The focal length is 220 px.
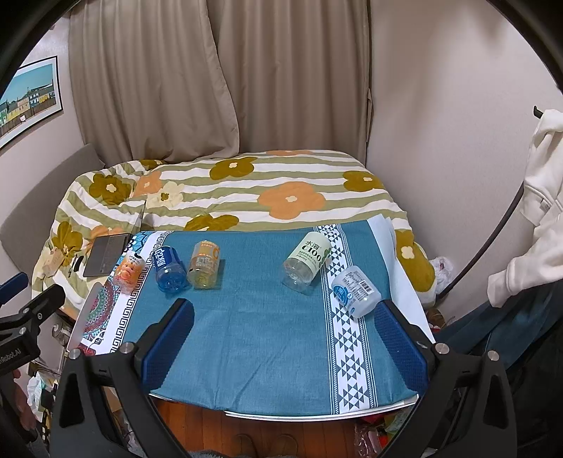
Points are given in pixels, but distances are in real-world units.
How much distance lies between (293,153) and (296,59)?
658mm

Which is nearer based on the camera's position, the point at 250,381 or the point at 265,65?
the point at 250,381

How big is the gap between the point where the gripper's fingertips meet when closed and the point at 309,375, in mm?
232

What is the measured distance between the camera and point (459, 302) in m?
0.62

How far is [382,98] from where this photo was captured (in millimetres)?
1006

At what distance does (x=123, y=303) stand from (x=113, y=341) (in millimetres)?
96

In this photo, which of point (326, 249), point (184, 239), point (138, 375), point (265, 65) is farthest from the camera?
point (265, 65)

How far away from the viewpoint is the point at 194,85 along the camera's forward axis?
1.02m

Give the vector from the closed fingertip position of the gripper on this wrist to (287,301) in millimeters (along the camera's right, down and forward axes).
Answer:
(9, 75, 254)

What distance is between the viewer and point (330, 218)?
32.54 inches

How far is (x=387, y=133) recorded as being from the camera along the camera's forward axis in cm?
106.6

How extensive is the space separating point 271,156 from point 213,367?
1.20 meters

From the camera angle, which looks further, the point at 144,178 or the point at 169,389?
the point at 144,178

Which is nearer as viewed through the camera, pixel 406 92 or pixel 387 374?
pixel 387 374

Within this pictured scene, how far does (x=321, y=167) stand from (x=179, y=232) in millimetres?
873

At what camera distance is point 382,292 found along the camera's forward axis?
37.9 cm

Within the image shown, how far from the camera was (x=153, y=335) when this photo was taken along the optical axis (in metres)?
0.07

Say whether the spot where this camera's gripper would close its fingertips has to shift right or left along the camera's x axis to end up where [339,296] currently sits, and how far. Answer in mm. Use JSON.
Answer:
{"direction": "right", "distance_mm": 98}

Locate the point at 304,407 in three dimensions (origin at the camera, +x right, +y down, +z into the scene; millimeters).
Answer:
(33, 242, 244)

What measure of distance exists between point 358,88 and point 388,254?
4.312 feet

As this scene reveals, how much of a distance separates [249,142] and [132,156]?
3.135 ft

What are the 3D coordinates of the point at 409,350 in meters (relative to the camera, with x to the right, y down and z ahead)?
(0.055, 0.047, 0.072)

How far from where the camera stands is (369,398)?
0.24 metres

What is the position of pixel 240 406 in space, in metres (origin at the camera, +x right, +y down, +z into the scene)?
(-0.062, 0.244, 0.244)

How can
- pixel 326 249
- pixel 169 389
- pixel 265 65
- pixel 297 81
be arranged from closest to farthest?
pixel 169 389, pixel 326 249, pixel 265 65, pixel 297 81

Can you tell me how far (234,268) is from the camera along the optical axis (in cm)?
44.4

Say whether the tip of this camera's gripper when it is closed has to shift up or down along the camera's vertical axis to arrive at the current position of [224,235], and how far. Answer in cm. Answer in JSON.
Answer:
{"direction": "up", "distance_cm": 4.7}
